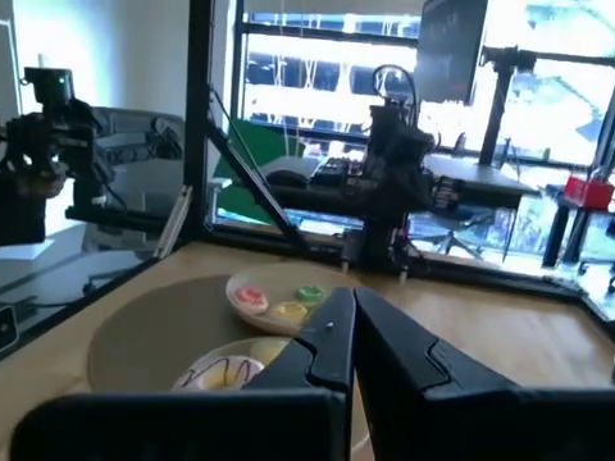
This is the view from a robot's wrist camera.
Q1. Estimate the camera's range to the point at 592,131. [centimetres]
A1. Approximately 327.5 centimetres

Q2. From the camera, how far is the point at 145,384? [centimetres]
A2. Approximately 40.9 centimetres

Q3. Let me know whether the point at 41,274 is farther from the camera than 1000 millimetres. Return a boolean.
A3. False

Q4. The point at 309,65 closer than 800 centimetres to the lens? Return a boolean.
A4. True

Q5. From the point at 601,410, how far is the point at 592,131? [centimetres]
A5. Approximately 403.8 centimetres

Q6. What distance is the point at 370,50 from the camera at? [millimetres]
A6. Approximately 3285 millimetres

